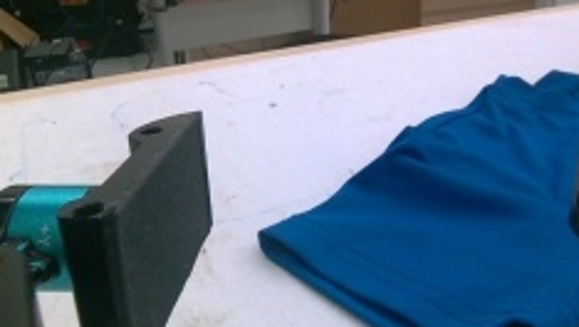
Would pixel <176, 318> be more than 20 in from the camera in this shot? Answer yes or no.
no
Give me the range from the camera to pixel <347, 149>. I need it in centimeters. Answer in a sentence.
Pixel <347, 149> sits 29 cm from the camera.
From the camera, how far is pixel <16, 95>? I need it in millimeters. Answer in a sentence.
Pixel <16, 95> lies at roughly 390 mm from the camera.
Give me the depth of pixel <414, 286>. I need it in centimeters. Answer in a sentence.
Relative to the camera, pixel <414, 286> sits at a depth of 19 cm.
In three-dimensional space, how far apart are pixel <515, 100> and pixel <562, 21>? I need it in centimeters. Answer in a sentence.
A straight line from pixel <515, 100> to pixel <562, 21> would be 26 cm long.
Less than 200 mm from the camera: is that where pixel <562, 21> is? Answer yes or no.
no
